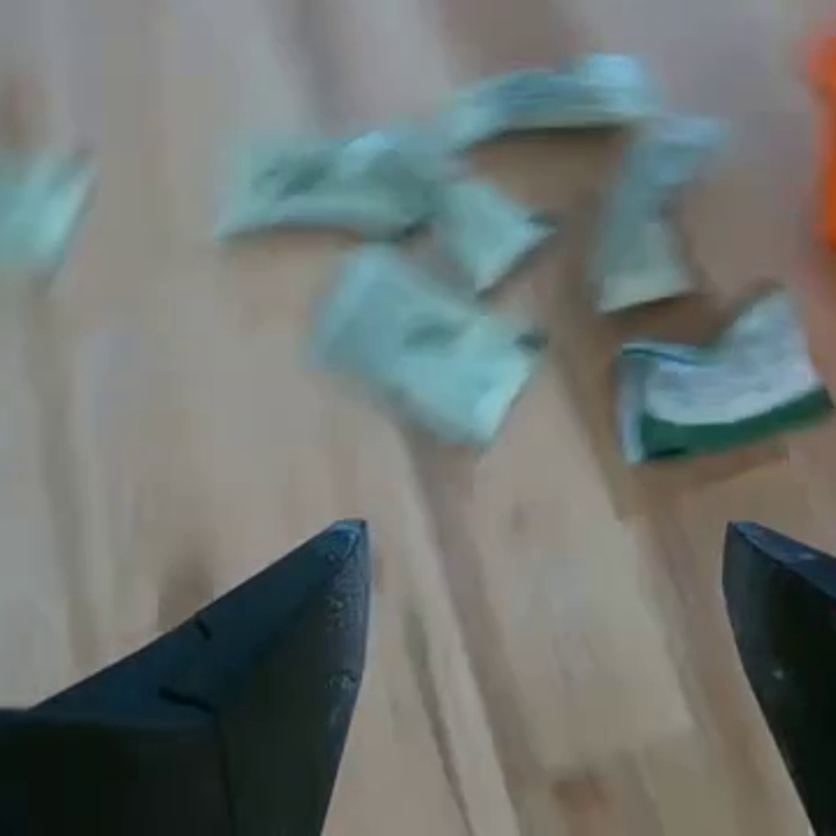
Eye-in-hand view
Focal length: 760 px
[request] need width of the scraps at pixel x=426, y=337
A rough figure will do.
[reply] That'd be about 3 centimetres.
